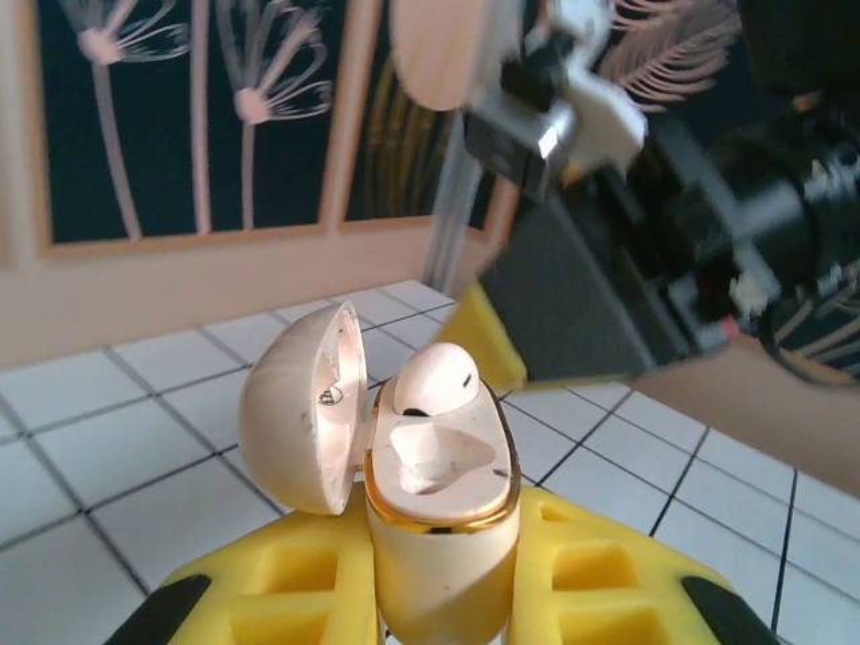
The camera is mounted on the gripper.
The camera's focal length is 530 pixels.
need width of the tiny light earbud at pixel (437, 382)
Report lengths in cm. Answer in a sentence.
The real-world width of the tiny light earbud at pixel (437, 382) is close to 1.4cm.
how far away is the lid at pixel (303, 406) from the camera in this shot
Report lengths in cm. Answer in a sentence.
The z-distance from the camera to the lid at pixel (303, 406) is 6.7cm.
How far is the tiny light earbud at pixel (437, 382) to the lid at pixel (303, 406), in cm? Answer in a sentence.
The real-world distance between the tiny light earbud at pixel (437, 382) and the lid at pixel (303, 406) is approximately 3.0cm.
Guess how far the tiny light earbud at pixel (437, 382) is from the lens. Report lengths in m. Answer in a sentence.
Seen from the camera, the tiny light earbud at pixel (437, 382) lies at a depth of 0.091m.
